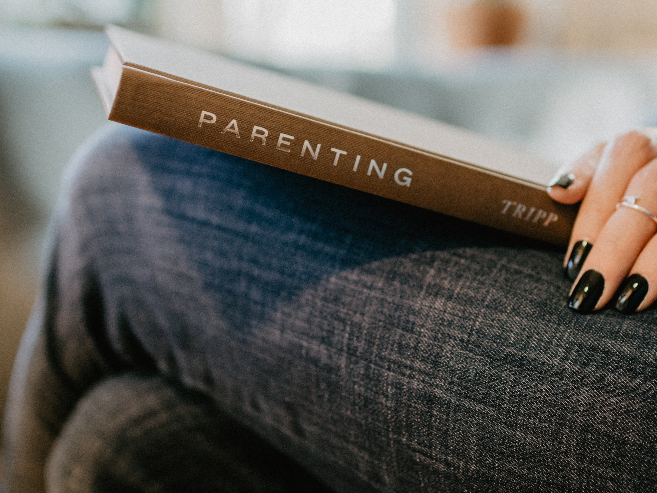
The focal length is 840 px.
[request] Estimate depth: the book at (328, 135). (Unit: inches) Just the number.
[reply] 13.1
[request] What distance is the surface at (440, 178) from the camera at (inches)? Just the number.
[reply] 13.7
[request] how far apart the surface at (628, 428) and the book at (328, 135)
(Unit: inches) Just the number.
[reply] 6.2
